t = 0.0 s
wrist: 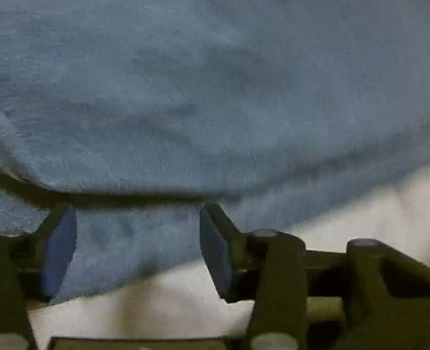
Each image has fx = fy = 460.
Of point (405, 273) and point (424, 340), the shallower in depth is point (424, 340).
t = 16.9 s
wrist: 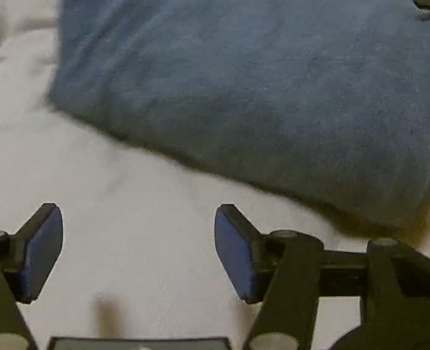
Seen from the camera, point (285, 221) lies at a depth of 25.6 centimetres.
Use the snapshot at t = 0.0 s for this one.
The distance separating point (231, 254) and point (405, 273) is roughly 4.0 centimetres.
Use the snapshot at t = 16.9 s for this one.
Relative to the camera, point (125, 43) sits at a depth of 28.2 centimetres.
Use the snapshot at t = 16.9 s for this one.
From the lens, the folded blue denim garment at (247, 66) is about 27.0 centimetres away.
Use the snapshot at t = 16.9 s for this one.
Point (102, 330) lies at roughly 20.0 centimetres from the camera.
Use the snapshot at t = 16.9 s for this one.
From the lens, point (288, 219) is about 25.7 centimetres away.
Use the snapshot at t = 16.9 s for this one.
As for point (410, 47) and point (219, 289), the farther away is point (410, 47).
